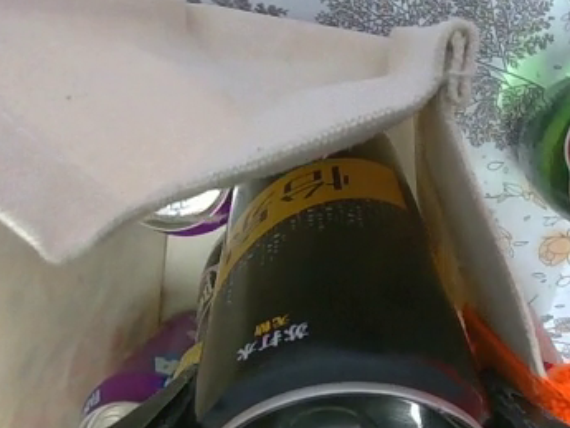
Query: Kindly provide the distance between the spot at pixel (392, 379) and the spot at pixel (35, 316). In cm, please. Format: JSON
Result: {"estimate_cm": 21.6}
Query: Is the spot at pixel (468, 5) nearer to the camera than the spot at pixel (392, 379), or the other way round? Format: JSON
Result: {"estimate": "spot at pixel (392, 379)"}
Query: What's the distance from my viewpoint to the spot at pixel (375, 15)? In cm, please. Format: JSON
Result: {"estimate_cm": 34.8}
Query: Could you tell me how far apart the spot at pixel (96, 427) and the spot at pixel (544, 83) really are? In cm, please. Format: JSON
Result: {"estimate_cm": 28.0}
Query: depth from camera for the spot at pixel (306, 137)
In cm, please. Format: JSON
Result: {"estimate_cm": 12.6}
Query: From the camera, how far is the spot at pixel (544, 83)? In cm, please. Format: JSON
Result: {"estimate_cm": 34.0}
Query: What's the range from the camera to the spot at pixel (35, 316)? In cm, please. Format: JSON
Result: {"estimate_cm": 27.5}
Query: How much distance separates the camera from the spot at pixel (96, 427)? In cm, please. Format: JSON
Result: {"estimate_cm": 28.7}
